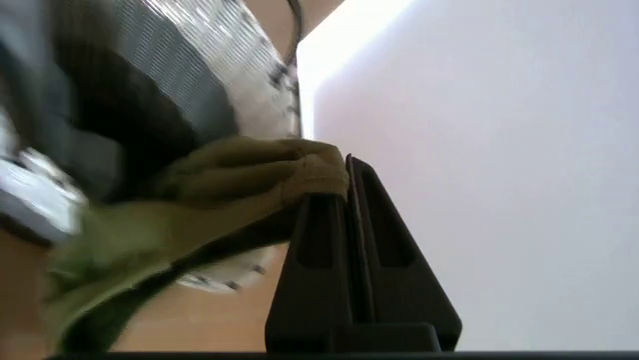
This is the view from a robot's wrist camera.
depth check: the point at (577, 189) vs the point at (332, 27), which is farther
The point at (332, 27)
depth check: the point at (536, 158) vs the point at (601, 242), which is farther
The point at (536, 158)
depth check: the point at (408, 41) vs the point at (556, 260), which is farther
The point at (408, 41)
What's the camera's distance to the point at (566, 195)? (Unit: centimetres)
Roughly 45.3 centimeters
